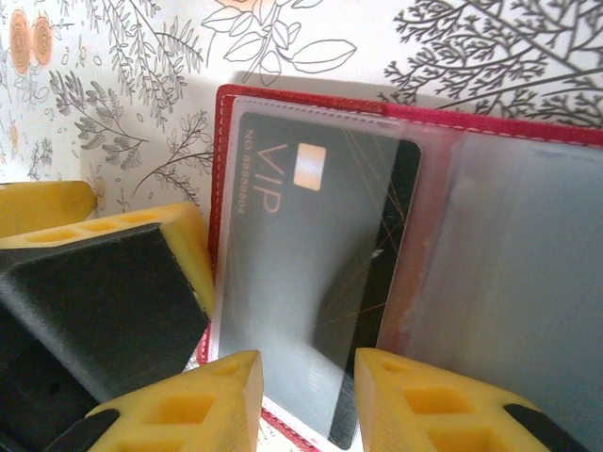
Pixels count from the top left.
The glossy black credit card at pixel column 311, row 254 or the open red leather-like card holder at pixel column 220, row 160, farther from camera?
The open red leather-like card holder
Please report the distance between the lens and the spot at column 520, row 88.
71 millimeters
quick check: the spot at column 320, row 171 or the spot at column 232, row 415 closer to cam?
The spot at column 232, row 415
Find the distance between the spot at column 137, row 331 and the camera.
94 millimeters
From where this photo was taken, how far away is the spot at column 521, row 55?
71 millimeters
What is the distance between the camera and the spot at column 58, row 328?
79 millimeters
